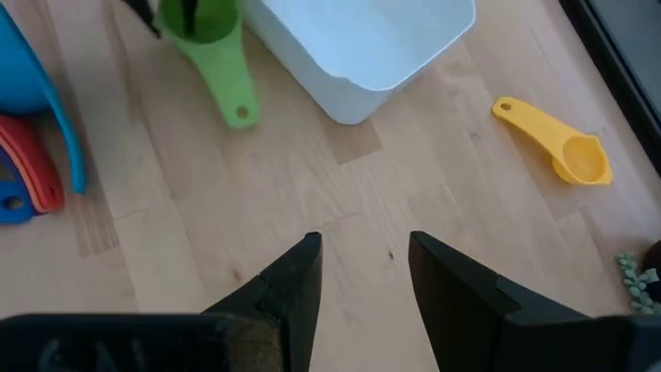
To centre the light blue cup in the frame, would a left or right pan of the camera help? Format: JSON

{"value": "left"}

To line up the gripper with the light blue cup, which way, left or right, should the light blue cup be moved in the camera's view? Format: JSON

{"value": "right"}

